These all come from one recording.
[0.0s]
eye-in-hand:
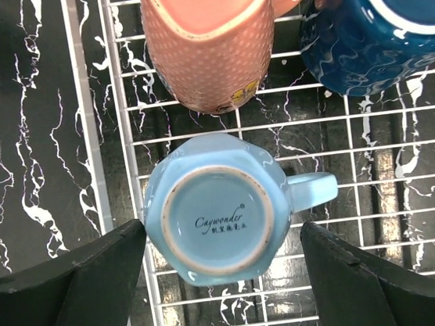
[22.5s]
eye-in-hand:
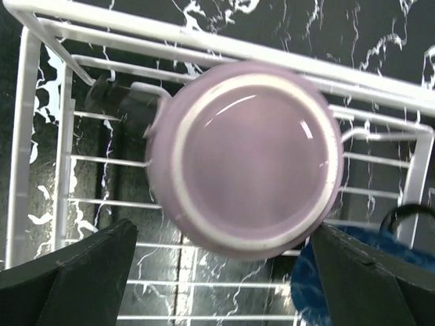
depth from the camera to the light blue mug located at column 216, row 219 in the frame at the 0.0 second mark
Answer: About 129 millimetres
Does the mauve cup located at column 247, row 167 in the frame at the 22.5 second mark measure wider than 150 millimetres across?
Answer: No
